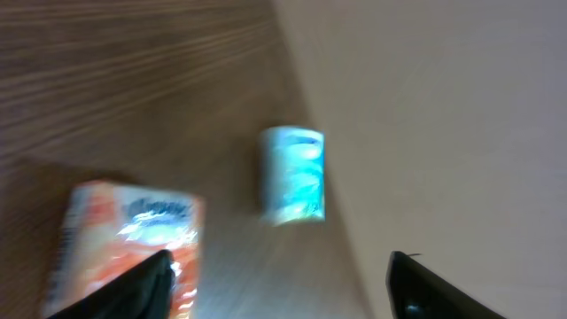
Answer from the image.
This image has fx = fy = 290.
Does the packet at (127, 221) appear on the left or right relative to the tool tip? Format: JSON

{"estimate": "left"}

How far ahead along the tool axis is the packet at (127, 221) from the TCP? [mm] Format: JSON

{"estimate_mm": 27}

